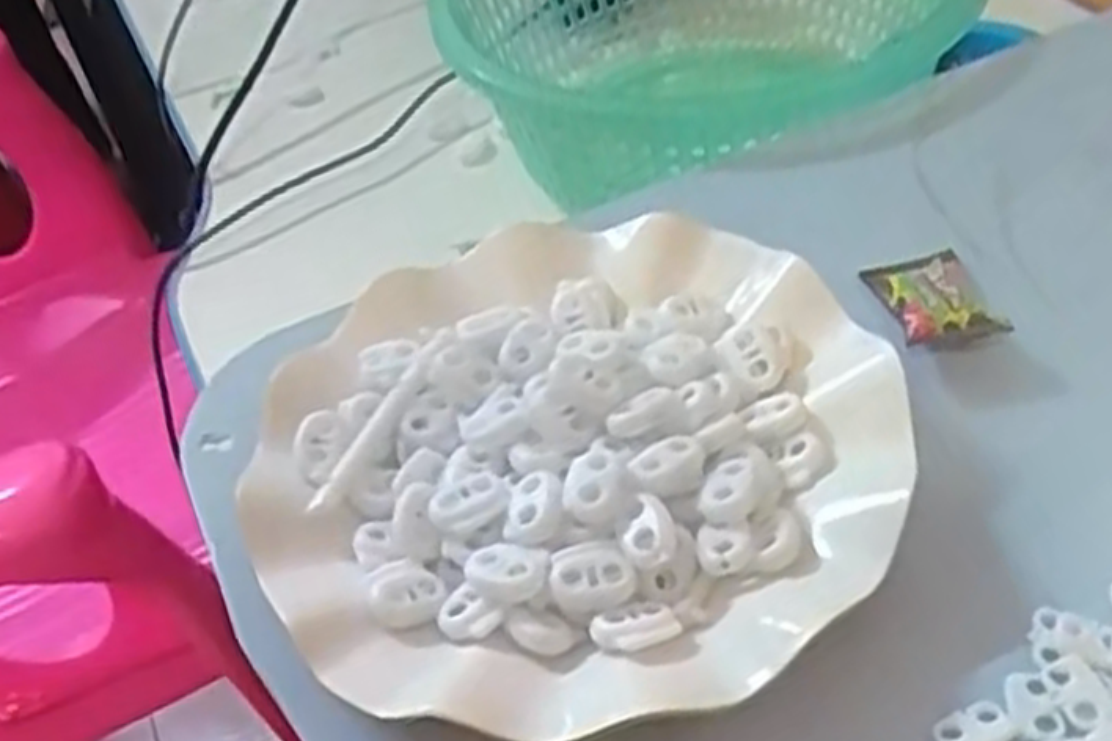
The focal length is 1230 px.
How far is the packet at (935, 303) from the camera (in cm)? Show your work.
Opposite edges: (859, 272), (1012, 328)
Real size: about 5.2 cm
Size in the image = sqrt((1012 - 859)^2 + (328 - 272)^2) = 163 px
Distance from the camera = focal length * real size / size in the image = 1230 * 5.2 / 163 = 39.2 cm
